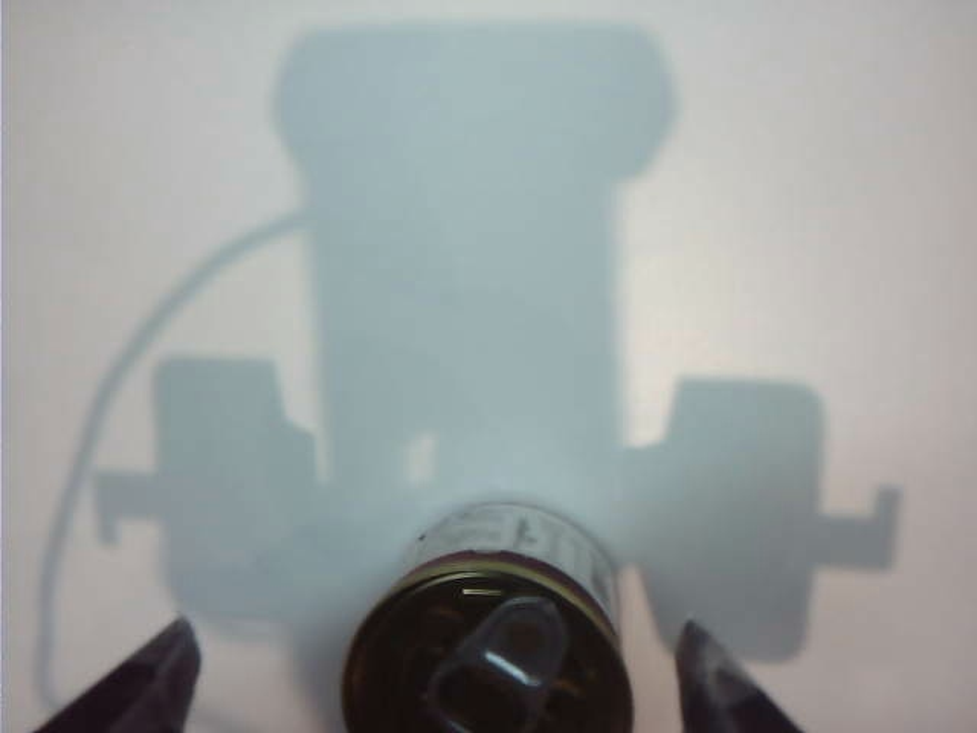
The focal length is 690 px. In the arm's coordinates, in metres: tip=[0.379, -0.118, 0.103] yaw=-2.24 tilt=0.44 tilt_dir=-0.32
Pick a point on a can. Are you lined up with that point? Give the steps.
Can: pixel (530, 617)
Spot straight below the gripper: (472, 573)
Offset right in the picture ≈ 0.011 m
Offset up in the picture ≈ -0.007 m
Picture right, in the arm's axes = (cos(yaw), sin(yaw)) = (cos(-2.24), sin(-2.24)) = (-0.620, -0.784)
Picture up, in the arm's axes = (-sin(yaw), cos(yaw)) = (0.784, -0.620)
Move = offset right × picture right + offset up × picture up = 0.011 × (-0.620, -0.784) + (-0.007) × (0.784, -0.620) = (-0.012, -0.004) m
New position = tip + move = (0.379, -0.118) + (-0.012, -0.004) = (0.367, -0.122) m
Length of the move = √((-0.012)² + (-0.004)²) = 0.013 m
Lined up (within 0.02 m)? 0.013 < 0.02, so yes
